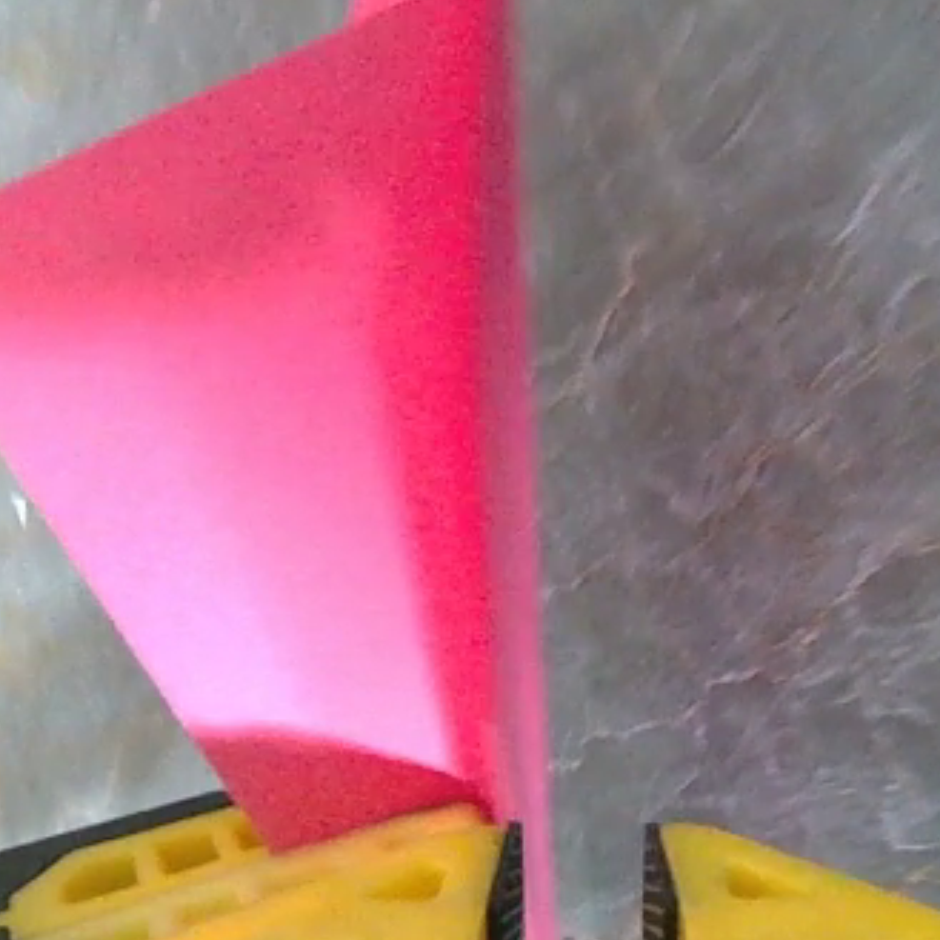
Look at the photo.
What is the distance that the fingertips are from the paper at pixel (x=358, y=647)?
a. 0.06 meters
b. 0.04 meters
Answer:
a
